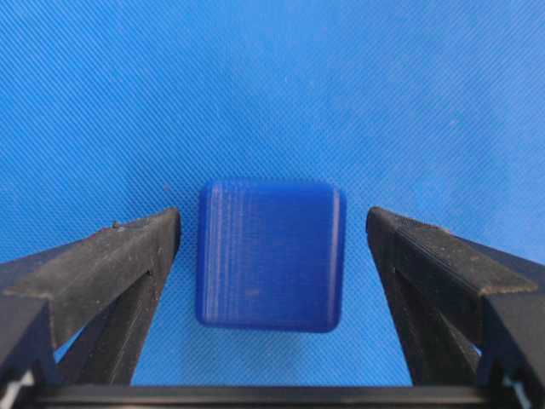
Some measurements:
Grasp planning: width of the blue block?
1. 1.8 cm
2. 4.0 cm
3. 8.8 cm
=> 2. 4.0 cm
